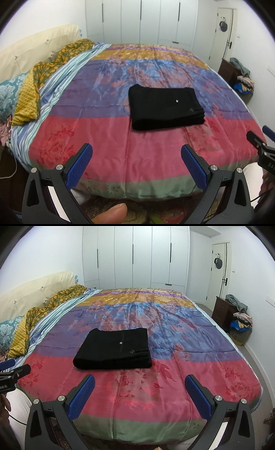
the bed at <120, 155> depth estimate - 30 centimetres
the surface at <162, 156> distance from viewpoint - 30 centimetres
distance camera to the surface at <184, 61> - 87 centimetres
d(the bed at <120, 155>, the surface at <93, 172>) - 10 centimetres
